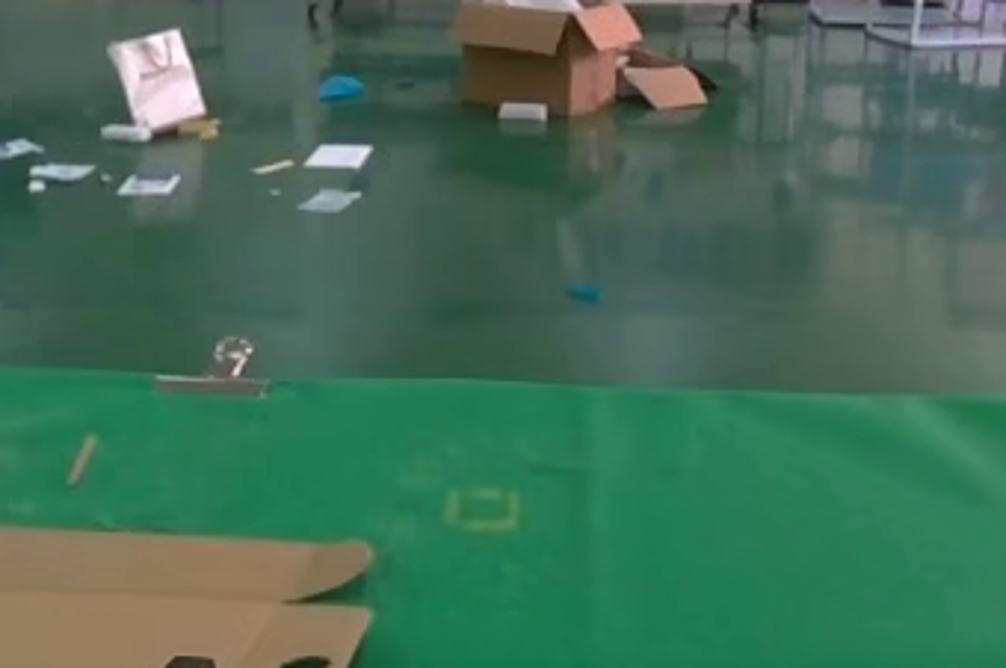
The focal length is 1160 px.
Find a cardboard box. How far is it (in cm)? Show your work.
Location: (528, 54)
Opposite edges: (462, 56), (616, 59)
Span in pixels = √((616 - 462)² + (59 - 56)²) = 154 px
Real span ≈ 63.4 cm
Distance = focal length × real span / span in pixels = 1160 × 63.4 / 154 = 477.6 cm
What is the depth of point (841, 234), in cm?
384.3
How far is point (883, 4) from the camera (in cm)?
719.2
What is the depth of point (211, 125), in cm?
451.5
